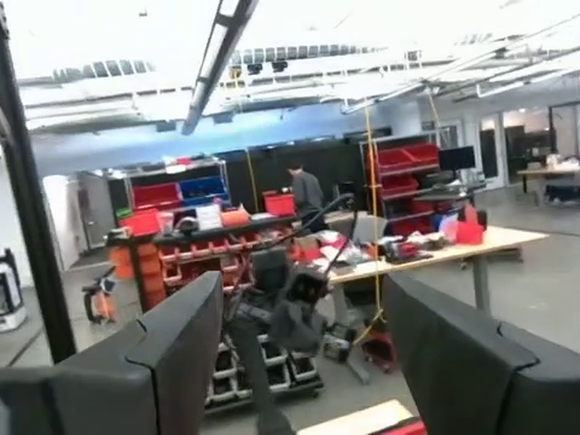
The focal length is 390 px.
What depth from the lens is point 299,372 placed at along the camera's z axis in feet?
8.44

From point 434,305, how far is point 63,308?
2.550 feet

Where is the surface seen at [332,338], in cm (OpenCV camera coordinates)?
(6.3, 18.3, 59.1)

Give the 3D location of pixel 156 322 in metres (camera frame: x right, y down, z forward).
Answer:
(-0.025, 0.020, 0.071)

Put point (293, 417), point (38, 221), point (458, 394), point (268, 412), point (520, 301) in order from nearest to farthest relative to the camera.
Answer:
1. point (458, 394)
2. point (38, 221)
3. point (268, 412)
4. point (293, 417)
5. point (520, 301)

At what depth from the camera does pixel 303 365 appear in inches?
102.79

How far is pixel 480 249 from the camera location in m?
2.80

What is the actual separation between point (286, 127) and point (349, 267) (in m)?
2.98

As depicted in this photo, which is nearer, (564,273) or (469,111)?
(564,273)

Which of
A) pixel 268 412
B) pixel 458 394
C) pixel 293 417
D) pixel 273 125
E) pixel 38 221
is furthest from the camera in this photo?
pixel 273 125

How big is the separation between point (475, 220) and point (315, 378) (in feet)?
5.40

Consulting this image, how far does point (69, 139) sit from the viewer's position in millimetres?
4640

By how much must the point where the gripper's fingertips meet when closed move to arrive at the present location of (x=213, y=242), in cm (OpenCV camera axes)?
(-49.3, 13.8, 233.9)

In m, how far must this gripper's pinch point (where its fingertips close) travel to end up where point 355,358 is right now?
3.07

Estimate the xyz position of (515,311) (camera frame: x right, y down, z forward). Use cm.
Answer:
(191.0, 79.8, 342.4)

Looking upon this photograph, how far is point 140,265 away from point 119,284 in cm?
28.6

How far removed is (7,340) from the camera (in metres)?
4.23

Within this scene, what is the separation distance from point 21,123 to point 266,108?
15.549 feet

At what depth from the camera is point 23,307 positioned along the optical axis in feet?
15.74

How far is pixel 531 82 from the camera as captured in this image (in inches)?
226.27

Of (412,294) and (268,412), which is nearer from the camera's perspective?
(412,294)

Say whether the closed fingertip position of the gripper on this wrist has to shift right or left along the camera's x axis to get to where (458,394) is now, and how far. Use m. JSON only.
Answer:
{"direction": "right", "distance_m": 0.028}

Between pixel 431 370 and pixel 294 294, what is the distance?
53.3 cm

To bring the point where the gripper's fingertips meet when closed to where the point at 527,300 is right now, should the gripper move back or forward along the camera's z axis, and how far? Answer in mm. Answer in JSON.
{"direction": "forward", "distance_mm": 3476}

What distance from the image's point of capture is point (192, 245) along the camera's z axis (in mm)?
2417

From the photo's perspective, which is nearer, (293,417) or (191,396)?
(191,396)

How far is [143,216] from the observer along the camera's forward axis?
2.74 m
